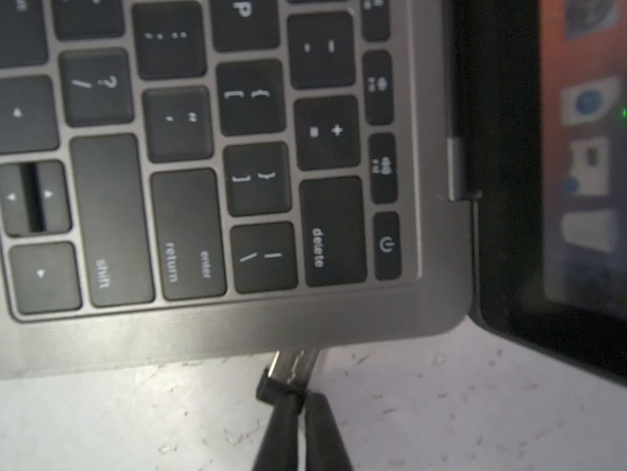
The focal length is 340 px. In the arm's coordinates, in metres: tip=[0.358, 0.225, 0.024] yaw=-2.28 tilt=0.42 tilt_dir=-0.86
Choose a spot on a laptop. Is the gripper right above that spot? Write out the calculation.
Laptop: pixel (169, 142)
Going straight down, the gripper lands at: (299, 415)
Error right in the image ≈ -0.034 m
Error up in the image ≈ 0.069 m
Image right, in the arm's axes = (cos(yaw), sin(yaw)) = (cos(-2.28), sin(-2.28)) = (-0.651, -0.759)
Image up, in the arm's axes = (-sin(yaw), cos(yaw)) = (0.759, -0.651)
Move = error right * image right + error up * image up = -0.034 * (-0.651, -0.759) + 0.069 * (0.759, -0.651) = (0.075, -0.019) m
Goal = tip + move = (0.358, 0.225) + (0.075, -0.019) = (0.433, 0.206) m
Distance to move = sqrt(0.075^2 + (-0.019)^2) = 0.077 m
Lined up (within 0.02 m)? 0.077 >= 0.02, so no
